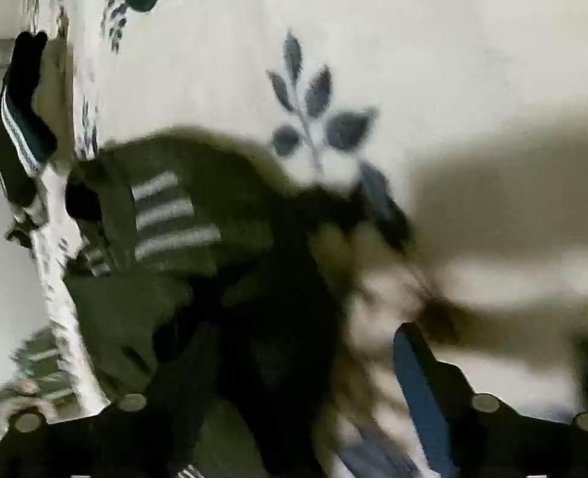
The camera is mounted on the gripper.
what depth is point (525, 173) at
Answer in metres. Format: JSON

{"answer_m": 0.080}

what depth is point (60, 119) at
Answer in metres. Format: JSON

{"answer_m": 0.405}

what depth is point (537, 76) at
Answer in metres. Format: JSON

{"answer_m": 0.069}

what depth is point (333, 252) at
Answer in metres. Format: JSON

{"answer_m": 0.134}

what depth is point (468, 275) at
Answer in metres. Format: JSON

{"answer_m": 0.098}

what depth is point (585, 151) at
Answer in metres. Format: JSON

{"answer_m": 0.066}

